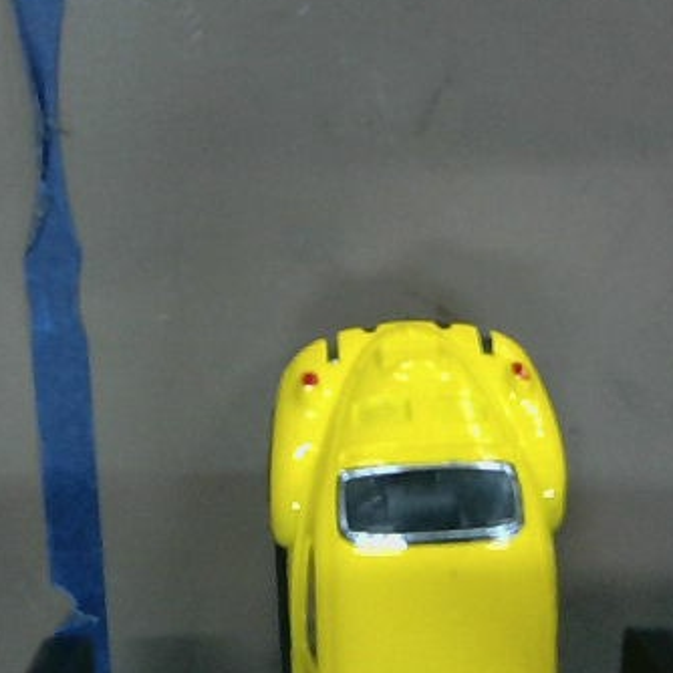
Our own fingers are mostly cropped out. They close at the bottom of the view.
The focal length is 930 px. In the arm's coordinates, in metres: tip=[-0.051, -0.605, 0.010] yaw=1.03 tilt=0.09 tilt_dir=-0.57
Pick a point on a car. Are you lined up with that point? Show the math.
Car: at (416, 440)
Where the gripper would land: (355, 668)
Error right in the image ≈ 0.008 m
Error up in the image ≈ 0.045 m
Image right, in the arm's axes = (cos(yaw), sin(yaw)) = (cos(1.03), sin(1.03)) = (0.515, 0.857)
Image up, in the arm's axes = (-sin(yaw), cos(yaw)) = (-0.857, 0.515)
Move = error right × image right + error up × image up = 0.008 × (0.515, 0.857) + 0.045 × (-0.857, 0.515) = (-0.034, 0.030) m
Target = tip + move = (-0.051, -0.605) + (-0.034, 0.030) = (-0.085, -0.575) m
Length of the move = √((-0.034)² + 0.030²) = 0.045 m
Lined up (within 0.02 m)? 0.045 ≥ 0.02, so no
